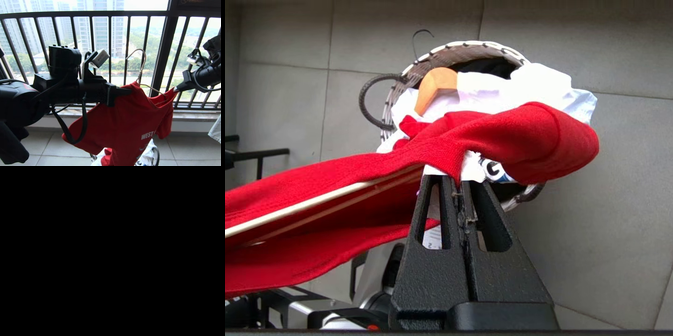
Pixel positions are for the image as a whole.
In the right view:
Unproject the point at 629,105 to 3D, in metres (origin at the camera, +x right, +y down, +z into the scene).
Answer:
(0.463, -0.160, 0.805)

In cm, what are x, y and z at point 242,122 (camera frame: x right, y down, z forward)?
(-105.5, -23.3, 145.7)

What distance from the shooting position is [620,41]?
797mm

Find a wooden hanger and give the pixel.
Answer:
(434, 86)

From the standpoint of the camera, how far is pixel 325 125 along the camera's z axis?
1225mm

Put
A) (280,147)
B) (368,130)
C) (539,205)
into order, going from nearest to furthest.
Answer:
(539,205) → (368,130) → (280,147)

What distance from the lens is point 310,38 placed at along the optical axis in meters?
1.211

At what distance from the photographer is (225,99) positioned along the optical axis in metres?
1.393

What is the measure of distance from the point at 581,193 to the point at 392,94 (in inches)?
22.99

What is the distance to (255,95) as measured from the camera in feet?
4.572

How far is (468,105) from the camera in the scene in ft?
1.995

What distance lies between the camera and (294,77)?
127.1 cm

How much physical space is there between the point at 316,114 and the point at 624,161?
1119 millimetres

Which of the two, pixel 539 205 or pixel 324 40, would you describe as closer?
pixel 539 205

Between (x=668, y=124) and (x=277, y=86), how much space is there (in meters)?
1.458

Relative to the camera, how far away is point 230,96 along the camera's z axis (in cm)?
141.2

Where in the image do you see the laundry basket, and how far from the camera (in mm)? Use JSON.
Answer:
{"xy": [453, 49], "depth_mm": 616}

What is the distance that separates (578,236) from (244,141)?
5.145 feet

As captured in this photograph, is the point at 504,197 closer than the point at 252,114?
Yes
